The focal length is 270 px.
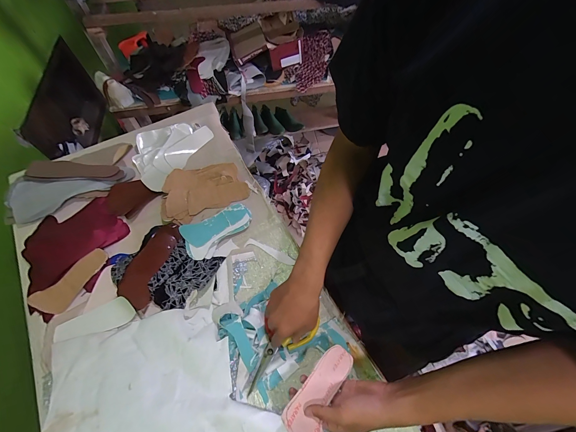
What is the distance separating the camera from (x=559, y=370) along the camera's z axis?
294mm

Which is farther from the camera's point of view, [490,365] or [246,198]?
[246,198]

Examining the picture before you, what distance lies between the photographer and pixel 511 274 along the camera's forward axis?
22.4cm

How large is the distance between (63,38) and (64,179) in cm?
91.7

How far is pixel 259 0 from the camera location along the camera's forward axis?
1.048m

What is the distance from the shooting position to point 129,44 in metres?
1.106

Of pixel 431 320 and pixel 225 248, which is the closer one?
pixel 431 320

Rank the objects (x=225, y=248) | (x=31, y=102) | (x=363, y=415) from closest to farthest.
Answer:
(x=363, y=415) < (x=225, y=248) < (x=31, y=102)

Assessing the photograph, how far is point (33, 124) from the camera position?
3.475 ft

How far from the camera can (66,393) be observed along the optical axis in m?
0.506

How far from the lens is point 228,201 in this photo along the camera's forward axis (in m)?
0.733

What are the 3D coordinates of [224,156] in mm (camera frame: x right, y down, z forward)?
(-195, -184, 822)

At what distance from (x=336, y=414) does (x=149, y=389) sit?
0.354m

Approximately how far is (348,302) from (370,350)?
153 millimetres

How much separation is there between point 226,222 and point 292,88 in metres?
0.750

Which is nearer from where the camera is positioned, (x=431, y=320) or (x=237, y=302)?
(x=431, y=320)

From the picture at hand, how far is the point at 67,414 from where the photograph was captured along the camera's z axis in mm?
484

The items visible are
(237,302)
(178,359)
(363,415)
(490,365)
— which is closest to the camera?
(490,365)

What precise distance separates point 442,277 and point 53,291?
0.759 metres

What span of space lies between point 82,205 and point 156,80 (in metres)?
0.611

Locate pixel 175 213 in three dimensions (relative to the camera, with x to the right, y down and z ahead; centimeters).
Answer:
(-29.1, -0.6, 68.8)

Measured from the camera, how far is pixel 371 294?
0.450 meters

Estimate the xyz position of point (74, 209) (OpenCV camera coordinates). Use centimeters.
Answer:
(-56.7, -1.7, 70.9)
